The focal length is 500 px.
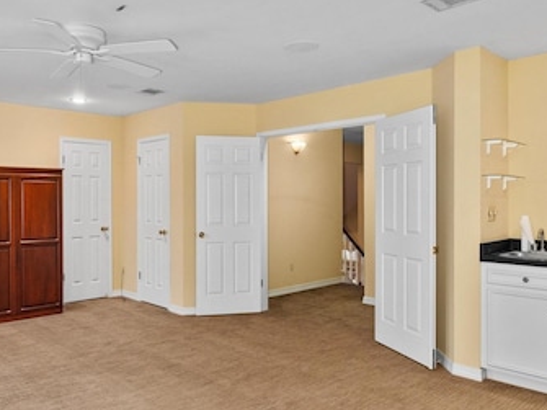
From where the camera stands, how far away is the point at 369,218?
7315 millimetres

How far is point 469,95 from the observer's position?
4.22 meters

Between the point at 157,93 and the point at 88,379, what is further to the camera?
the point at 157,93

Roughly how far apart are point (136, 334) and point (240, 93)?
2.91 m

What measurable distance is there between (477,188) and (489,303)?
0.89 metres

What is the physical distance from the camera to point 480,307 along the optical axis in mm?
4214

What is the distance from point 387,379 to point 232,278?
8.30 feet

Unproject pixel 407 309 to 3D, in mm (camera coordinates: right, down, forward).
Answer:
(1151, 921, 4633)

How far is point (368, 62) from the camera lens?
455 cm

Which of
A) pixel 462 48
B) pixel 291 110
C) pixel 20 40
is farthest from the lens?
pixel 291 110

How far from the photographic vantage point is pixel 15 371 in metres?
3.87

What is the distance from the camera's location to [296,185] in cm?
763

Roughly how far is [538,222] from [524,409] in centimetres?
162

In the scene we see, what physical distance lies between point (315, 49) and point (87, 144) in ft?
12.8

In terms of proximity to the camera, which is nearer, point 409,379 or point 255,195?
point 409,379

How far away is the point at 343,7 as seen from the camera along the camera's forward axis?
10.6ft

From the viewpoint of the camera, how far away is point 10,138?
5866 mm

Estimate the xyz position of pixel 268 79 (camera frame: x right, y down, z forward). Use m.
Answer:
(-0.07, -1.28, 5.05)

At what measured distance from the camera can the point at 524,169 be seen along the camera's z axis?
4.57 m

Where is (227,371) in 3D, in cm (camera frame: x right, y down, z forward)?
(-39, 136, 408)

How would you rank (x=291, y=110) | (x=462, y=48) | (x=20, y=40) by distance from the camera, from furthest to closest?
(x=291, y=110) → (x=462, y=48) → (x=20, y=40)

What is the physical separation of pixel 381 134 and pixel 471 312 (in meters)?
1.78

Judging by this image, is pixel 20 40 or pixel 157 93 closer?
pixel 20 40
